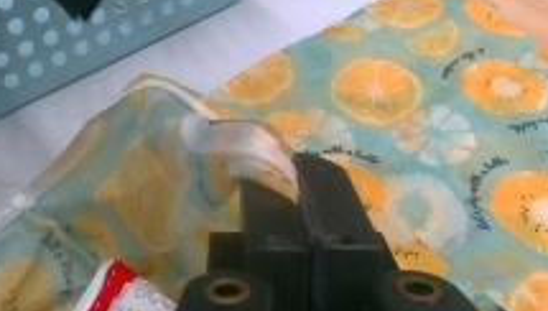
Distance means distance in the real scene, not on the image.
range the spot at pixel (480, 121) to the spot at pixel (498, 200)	5.0 centimetres
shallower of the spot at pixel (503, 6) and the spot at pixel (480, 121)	the spot at pixel (480, 121)
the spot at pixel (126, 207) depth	20.2 centimetres
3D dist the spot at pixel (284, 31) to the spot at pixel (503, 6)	16.0 centimetres
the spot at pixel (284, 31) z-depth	36.0 centimetres
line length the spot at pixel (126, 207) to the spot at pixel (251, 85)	13.7 centimetres
